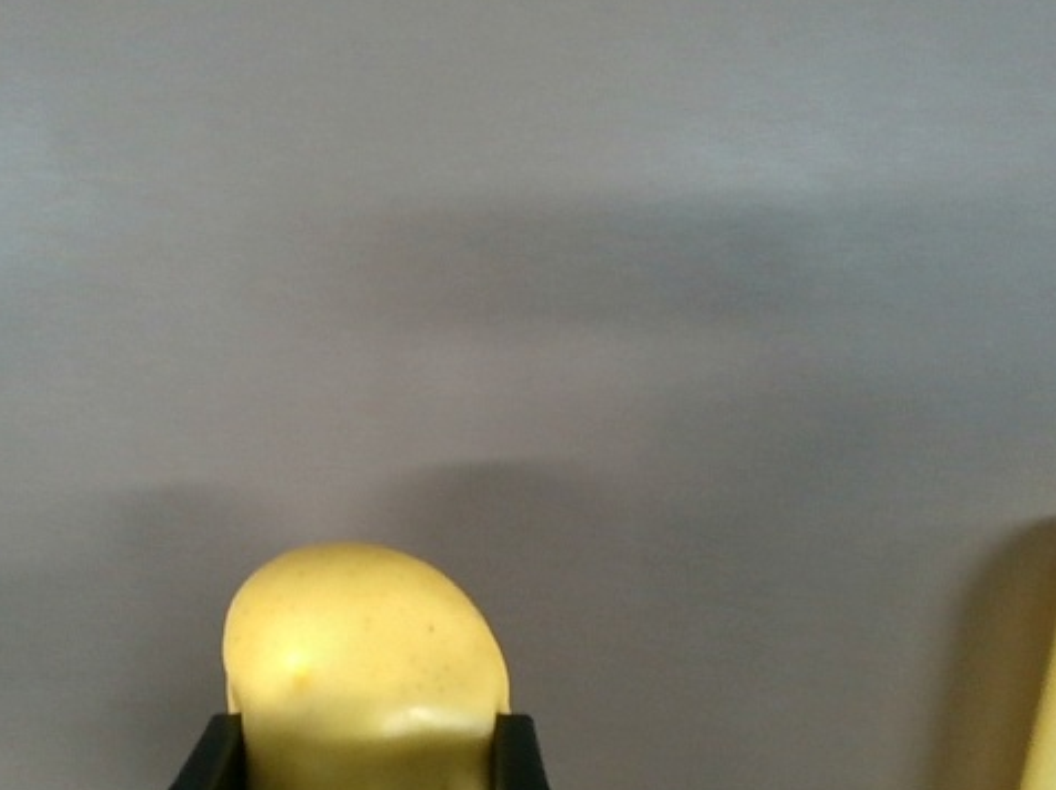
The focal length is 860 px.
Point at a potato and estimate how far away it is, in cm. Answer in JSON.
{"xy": [366, 673], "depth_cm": 13.6}
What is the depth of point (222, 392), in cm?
21.9
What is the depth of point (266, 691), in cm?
13.9
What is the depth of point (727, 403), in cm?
22.9
